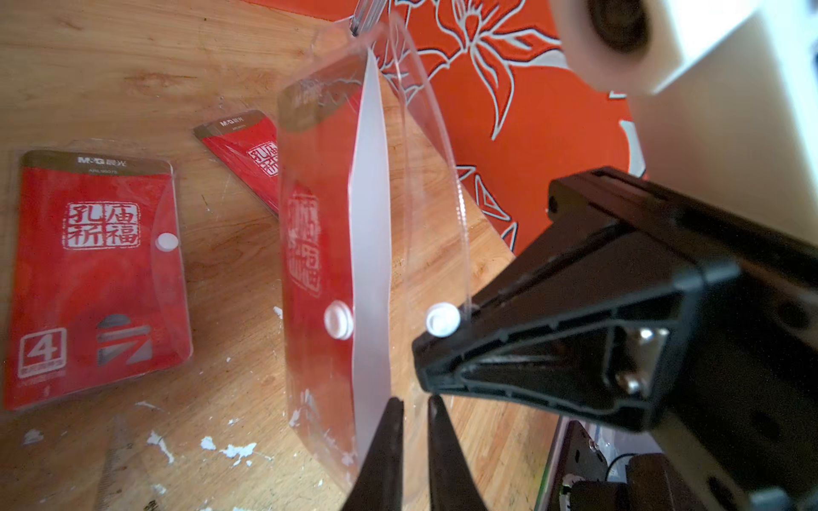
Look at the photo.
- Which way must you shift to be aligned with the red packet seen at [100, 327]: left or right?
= left
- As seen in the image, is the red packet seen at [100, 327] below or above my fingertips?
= above
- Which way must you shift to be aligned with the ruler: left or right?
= left
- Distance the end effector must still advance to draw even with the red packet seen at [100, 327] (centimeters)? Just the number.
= 7
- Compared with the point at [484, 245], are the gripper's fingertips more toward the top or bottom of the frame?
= bottom
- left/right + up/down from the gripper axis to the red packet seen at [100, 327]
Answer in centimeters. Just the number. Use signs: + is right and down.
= [-19, 3]
